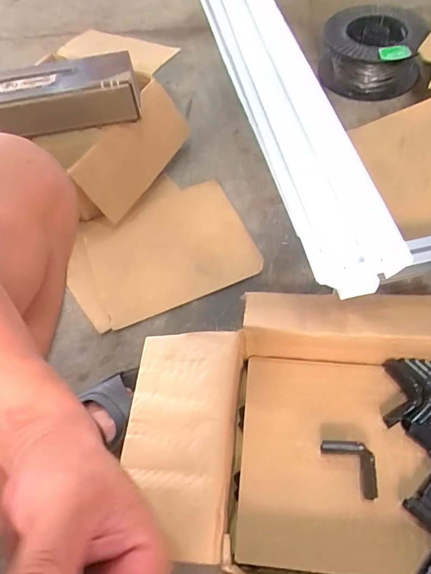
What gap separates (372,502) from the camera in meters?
0.553

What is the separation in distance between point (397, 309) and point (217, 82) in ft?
2.756

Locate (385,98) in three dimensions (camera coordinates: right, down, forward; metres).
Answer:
(0.440, -0.489, 1.093)

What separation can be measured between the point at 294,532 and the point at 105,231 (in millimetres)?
615

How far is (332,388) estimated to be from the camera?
0.635m

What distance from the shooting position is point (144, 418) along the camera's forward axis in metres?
0.540

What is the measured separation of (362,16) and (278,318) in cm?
98.7

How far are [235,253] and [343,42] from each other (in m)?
0.726

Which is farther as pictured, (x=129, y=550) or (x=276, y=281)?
(x=276, y=281)

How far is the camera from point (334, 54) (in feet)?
3.462

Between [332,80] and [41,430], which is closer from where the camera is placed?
[41,430]

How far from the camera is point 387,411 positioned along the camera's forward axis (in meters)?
0.607

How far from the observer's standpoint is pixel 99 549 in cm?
19.5

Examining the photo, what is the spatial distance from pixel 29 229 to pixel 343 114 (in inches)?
38.64

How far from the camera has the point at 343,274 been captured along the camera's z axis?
0.546 meters

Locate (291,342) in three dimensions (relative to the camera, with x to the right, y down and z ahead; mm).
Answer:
(108, 78, 609)

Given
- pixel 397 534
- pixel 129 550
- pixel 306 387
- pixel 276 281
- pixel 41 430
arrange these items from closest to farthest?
pixel 129 550 < pixel 41 430 < pixel 397 534 < pixel 306 387 < pixel 276 281

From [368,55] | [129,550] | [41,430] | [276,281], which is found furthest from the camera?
[368,55]

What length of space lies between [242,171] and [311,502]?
647 millimetres

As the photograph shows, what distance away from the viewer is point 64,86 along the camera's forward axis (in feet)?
2.572

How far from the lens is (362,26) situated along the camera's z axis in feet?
3.595

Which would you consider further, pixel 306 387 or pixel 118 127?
pixel 118 127

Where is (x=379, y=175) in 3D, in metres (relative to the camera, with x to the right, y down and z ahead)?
(0.346, -0.236, 0.895)
